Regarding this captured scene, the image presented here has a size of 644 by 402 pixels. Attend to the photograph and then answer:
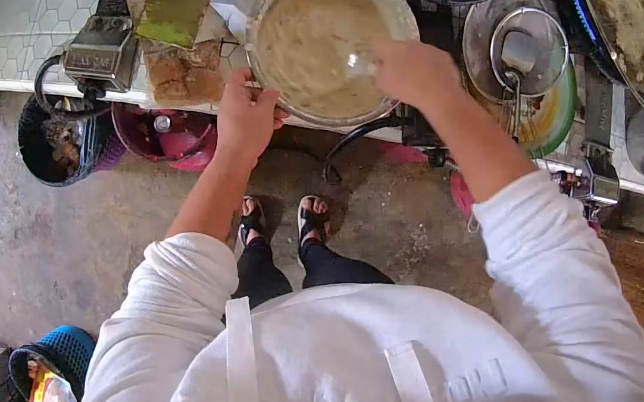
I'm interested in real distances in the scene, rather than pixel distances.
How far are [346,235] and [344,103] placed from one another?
2.691ft

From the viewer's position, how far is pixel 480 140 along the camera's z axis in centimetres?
35.5

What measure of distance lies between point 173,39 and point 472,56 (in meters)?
0.473

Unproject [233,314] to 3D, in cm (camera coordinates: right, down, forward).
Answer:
(-6.9, 9.3, 28.0)

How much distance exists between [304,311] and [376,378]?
0.086 meters

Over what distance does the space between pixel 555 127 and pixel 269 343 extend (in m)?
0.647

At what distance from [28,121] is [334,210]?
1.069m

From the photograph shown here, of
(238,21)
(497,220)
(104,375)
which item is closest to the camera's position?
(104,375)

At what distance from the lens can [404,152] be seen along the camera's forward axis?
108.0cm

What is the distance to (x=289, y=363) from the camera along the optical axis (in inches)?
9.26

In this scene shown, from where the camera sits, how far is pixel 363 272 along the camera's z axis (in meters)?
1.255

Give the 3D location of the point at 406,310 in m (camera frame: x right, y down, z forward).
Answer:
(0.068, 0.087, 0.277)

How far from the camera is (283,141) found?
124.7cm

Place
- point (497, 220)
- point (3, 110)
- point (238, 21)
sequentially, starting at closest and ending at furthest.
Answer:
point (497, 220), point (238, 21), point (3, 110)

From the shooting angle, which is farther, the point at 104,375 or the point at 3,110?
the point at 3,110

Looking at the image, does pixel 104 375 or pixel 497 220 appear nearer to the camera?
pixel 104 375

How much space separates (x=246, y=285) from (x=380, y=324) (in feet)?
2.187

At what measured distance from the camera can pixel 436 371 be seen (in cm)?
22.9

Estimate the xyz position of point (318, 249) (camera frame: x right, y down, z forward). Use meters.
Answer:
(-0.012, 0.161, 1.209)

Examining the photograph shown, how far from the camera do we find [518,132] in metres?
0.576

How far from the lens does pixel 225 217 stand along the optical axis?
0.374m

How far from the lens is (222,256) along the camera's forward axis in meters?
0.366
